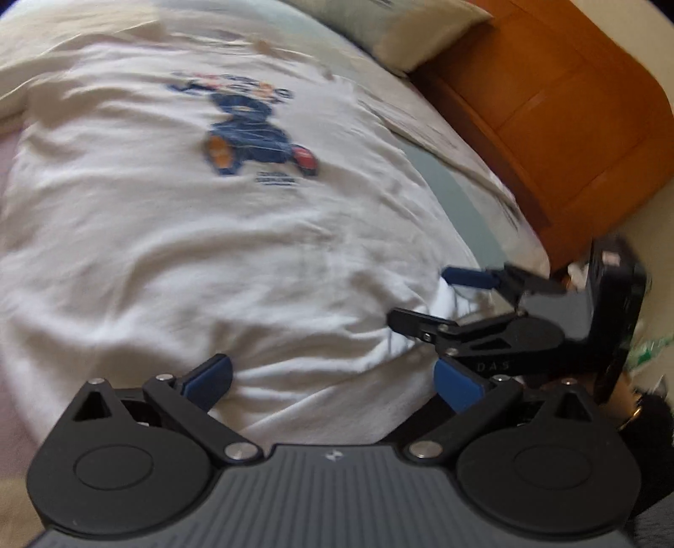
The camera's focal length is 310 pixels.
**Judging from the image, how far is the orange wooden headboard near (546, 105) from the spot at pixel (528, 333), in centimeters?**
It comes to 75.0 cm.

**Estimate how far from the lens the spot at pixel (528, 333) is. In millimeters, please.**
Somewhere near 172 mm.

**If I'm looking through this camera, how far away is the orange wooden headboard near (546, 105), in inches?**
22.2 in or so.

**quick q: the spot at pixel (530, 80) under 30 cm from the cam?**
no

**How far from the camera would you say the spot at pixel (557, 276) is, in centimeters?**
About 62.8 cm.

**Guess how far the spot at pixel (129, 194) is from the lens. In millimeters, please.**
I'd estimate 157 mm.

